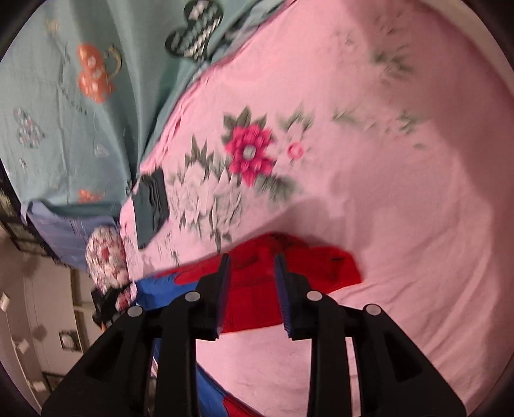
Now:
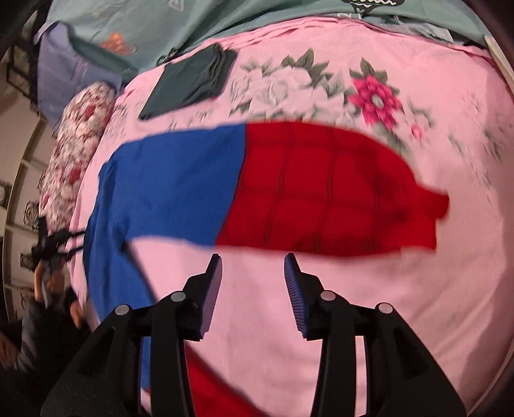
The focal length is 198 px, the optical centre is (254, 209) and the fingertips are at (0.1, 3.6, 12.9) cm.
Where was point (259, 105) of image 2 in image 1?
[189, 214]
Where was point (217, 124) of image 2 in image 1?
[178, 241]
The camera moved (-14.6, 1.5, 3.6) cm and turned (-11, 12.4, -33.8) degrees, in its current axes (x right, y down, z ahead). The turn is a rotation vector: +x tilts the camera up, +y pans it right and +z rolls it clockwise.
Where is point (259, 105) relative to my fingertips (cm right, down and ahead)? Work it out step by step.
Same point in image 1: (189, 214)
Lens distortion: noticeable, but triangulation still works here
With the camera's turn undone = (189, 214) rotated by (11, -12.4, 33.8) degrees = (158, 120)
Disparity in x = 158 - 259 = -101 px
Pixels from centre = 158 - 254 = -96 px
Depth = (focal length * move right - pixels from centre * move ahead) / disparity = (198 * (-14.6) - (-96) * 3.6) / (-101) = (-2890.8 - (-345.6)) / (-101) = -2545.2 / (-101) = 25.2 cm
Right of the camera: about 0.6 cm
Down from the camera: about -14.8 cm
From the fingertips = (right, down, depth) - fingertips = (0.6, -14.8, 25.2) - (0.1, 3.6, 12.9) = (0.5, -18.4, 12.3) cm
Between the fingers? no
